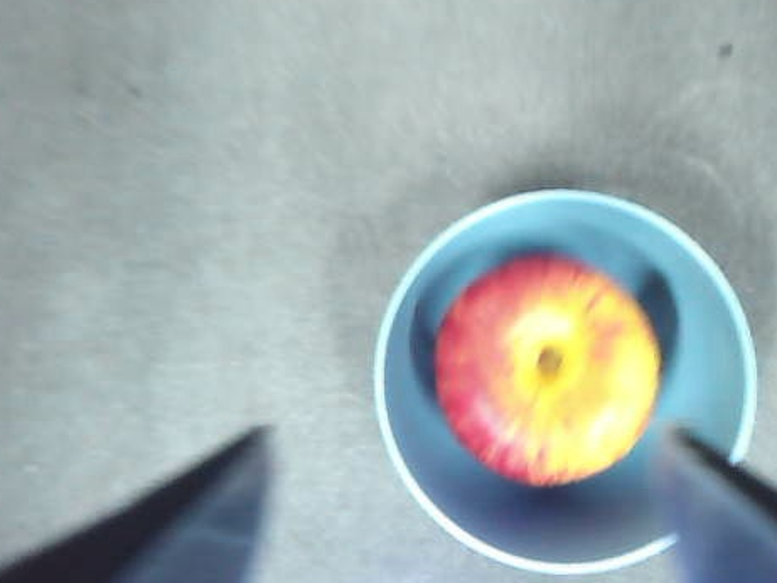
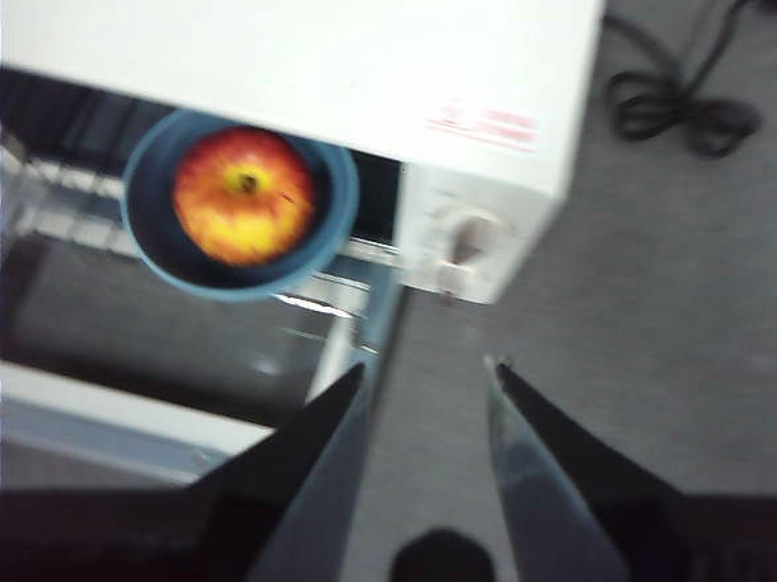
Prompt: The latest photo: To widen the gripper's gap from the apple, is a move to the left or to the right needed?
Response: right

